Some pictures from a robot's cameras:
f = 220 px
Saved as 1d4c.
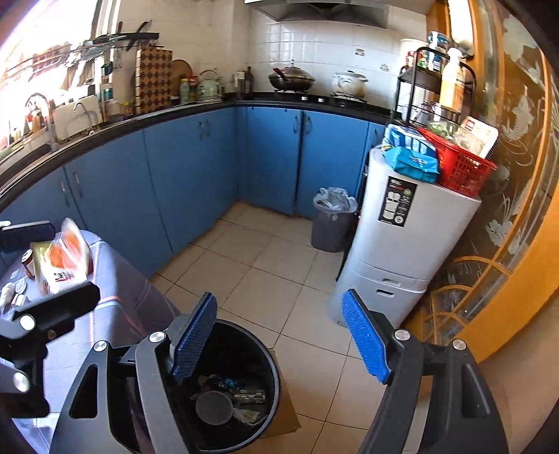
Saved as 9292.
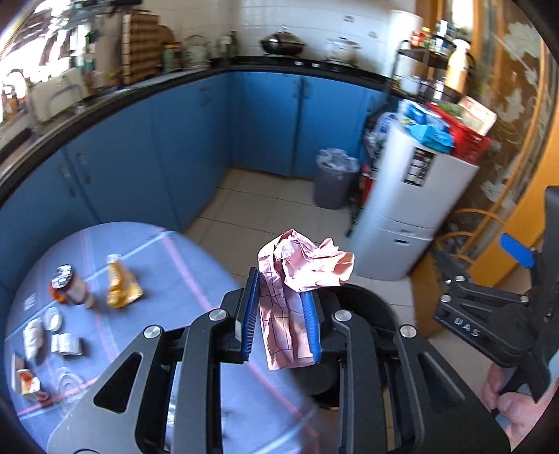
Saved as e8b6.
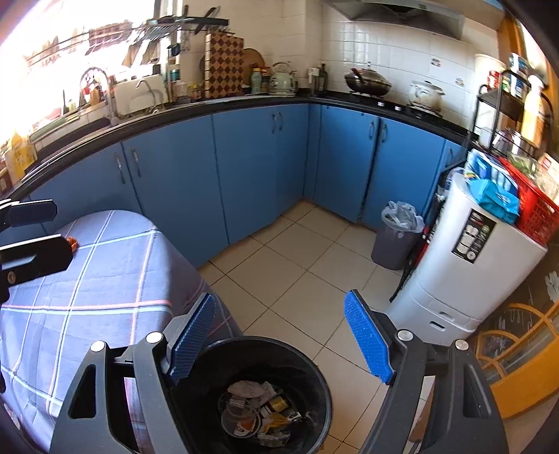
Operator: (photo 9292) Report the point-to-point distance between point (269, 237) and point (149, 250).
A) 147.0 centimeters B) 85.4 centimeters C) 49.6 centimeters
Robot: B)
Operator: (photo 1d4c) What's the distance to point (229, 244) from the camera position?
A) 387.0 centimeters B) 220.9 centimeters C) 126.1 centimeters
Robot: C)
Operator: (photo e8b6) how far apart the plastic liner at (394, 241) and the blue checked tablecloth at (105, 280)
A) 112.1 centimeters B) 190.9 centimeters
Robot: A)
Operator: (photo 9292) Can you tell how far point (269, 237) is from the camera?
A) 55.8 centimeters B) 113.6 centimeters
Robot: B)
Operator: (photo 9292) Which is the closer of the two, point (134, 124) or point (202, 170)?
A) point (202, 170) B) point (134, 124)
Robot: B)
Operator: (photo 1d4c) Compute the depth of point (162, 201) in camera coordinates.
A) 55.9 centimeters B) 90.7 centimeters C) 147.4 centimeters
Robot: B)
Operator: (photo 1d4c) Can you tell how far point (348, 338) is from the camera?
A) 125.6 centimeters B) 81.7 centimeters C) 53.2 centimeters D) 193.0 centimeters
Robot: B)
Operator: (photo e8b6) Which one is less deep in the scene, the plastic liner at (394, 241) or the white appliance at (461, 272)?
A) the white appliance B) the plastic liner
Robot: A)
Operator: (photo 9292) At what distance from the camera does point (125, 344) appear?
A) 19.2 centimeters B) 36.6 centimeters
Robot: A)
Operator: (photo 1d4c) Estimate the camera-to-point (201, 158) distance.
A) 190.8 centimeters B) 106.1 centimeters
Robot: B)
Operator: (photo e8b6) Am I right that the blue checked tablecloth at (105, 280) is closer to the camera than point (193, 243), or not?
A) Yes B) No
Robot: A)
